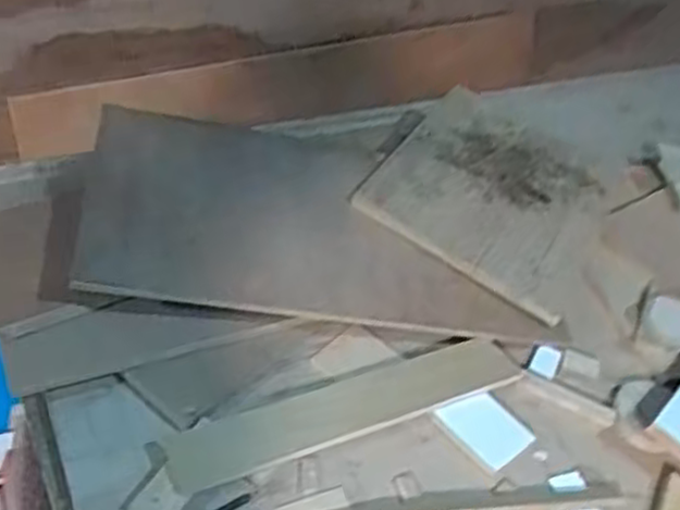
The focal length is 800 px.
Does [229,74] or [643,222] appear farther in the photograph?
[229,74]

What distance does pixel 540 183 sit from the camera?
1.063 meters

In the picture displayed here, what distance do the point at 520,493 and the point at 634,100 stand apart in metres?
0.801

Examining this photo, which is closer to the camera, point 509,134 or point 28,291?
point 28,291

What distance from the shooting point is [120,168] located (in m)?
0.941

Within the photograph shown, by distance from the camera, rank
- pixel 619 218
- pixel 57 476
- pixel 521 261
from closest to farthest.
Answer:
pixel 57 476 < pixel 521 261 < pixel 619 218

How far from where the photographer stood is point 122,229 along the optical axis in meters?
0.896

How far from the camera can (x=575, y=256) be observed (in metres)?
0.992

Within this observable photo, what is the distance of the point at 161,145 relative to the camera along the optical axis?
0.956 meters

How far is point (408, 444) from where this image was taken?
31.63 inches

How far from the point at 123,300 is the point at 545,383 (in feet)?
1.530

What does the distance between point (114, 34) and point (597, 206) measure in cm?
93.3

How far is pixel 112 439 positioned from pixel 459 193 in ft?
1.640

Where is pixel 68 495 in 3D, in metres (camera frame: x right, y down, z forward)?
(-0.254, 0.225, 0.746)

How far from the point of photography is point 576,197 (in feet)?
3.488

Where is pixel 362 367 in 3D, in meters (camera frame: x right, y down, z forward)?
(0.025, 0.122, 0.871)

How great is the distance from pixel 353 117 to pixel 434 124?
16.5cm

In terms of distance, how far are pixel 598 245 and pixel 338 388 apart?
0.416 m

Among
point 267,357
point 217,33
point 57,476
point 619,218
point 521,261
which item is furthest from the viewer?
point 217,33

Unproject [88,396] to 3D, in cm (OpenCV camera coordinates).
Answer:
(-25.4, 14.3, 80.8)

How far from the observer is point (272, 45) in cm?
171.5

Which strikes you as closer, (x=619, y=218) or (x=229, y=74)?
(x=619, y=218)

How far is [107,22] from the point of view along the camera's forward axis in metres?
1.461
